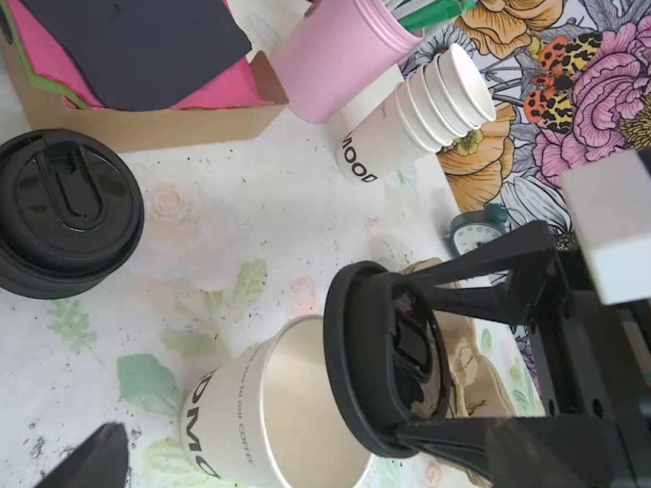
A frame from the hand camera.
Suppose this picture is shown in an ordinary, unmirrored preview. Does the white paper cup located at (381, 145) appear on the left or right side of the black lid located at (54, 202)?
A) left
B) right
B
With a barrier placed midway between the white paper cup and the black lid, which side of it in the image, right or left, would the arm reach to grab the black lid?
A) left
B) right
A
